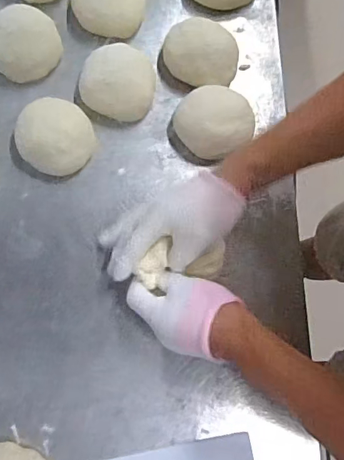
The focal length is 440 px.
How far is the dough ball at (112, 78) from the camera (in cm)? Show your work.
Opposite edges: (119, 43), (119, 124)
Actual size ≈ 10.2 cm
Size in the image = 124 - 43 = 81 px
Depth = focal length * actual size / size in the image = 440 * 10.2 / 81 = 55.4 cm
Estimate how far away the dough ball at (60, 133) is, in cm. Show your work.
Opposite edges: (13, 138), (96, 139)
Actual size ≈ 10.0 cm
Size in the image = sqrt((96 - 13)^2 + (139 - 138)^2) = 83 px
Depth = focal length * actual size / size in the image = 440 * 10.0 / 83 = 53.0 cm
